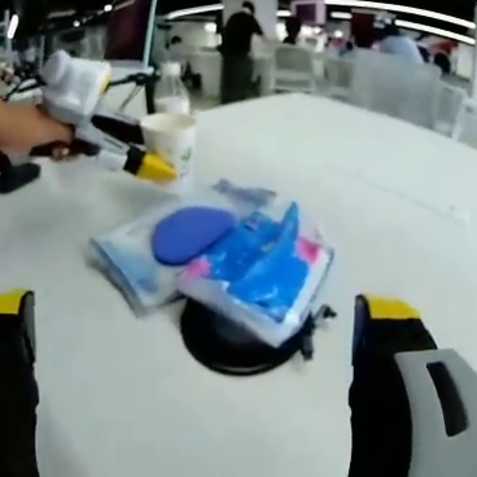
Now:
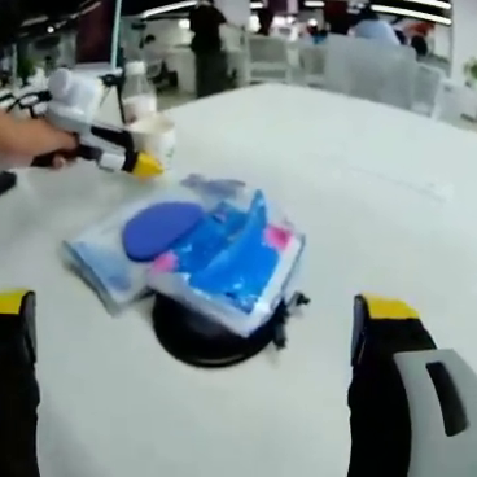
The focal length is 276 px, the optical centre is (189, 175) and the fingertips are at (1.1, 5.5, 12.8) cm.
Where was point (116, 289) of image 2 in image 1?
[143, 292]
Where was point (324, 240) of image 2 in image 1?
[351, 255]
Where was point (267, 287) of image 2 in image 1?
[298, 298]
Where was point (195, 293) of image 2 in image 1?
[228, 300]
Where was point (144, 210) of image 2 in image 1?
[174, 213]
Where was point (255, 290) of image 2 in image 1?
[287, 301]
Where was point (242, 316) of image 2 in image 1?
[274, 326]
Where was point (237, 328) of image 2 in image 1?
[268, 338]
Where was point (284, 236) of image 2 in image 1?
[314, 249]
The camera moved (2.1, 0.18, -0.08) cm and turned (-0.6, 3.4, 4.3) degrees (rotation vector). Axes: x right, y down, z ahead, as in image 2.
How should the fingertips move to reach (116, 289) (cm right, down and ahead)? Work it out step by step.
Same point in image 1: (143, 292)
Lens distortion: too large to triangulate
Depth: about 23.7 cm
Right of the camera: about -6.9 cm
Down from the camera: about 10.7 cm
From the fingertips = (right, down, depth) - fingertips = (-6.9, 10.7, 23.7) - (1.1, 5.5, 12.8) = (-8.0, 5.2, 10.9) cm
If I closed now, would that point be between the fingertips? no
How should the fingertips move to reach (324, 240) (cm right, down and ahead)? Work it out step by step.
Same point in image 1: (351, 255)
Lens distortion: too large to triangulate
Depth: about 27.9 cm
Right of the camera: about 15.3 cm
Down from the camera: about 7.3 cm
From the fingertips = (right, down, depth) - fingertips = (15.3, 7.3, 27.9) - (1.1, 5.5, 12.8) = (14.2, 1.8, 15.1) cm
If I closed now, would that point be between the fingertips? no
